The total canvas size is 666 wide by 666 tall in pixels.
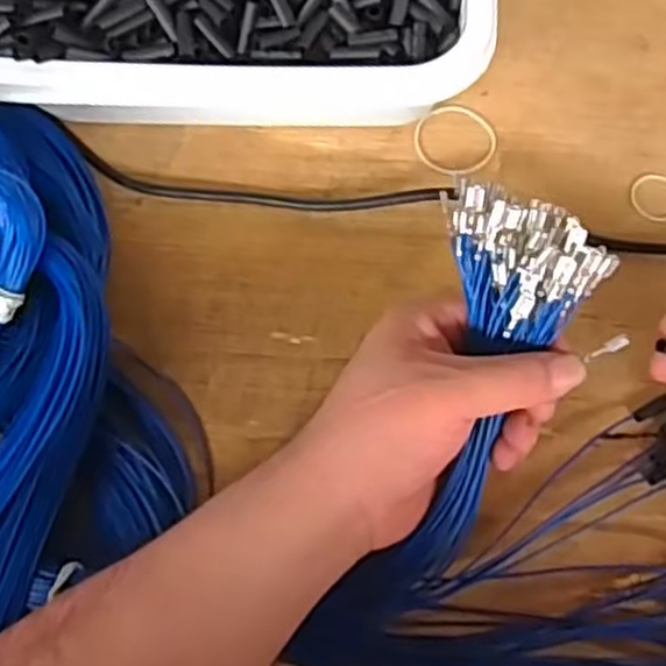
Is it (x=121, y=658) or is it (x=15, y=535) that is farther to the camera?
(x=15, y=535)

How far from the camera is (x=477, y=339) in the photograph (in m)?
0.389

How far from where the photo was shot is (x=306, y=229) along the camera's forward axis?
500mm

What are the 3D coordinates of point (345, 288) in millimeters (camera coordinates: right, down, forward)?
(7, -25, 489)

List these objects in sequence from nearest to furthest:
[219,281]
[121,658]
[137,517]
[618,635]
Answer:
[121,658] < [618,635] < [137,517] < [219,281]

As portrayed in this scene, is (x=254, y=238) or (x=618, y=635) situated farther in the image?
(x=254, y=238)

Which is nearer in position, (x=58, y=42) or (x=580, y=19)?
(x=58, y=42)

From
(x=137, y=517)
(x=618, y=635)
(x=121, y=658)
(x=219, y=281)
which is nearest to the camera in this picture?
(x=121, y=658)

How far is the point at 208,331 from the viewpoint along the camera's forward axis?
488 millimetres

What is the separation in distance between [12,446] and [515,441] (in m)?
0.234

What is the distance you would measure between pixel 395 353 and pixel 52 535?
0.189 meters

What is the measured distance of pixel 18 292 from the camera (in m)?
0.470

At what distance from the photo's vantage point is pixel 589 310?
467 millimetres

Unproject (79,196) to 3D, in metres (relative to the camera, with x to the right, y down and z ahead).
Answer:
(-0.140, -0.077, 0.511)

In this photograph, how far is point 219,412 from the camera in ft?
1.552

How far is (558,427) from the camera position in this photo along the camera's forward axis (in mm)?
452

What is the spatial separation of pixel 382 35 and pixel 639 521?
0.902 ft

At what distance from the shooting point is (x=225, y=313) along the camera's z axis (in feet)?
1.607

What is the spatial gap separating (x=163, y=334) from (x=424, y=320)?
16.2cm

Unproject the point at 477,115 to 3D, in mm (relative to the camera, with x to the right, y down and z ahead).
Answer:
(86, -129, 515)

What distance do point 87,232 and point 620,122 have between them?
1.012 ft

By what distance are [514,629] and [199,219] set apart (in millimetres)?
273

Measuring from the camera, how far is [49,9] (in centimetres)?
44.8
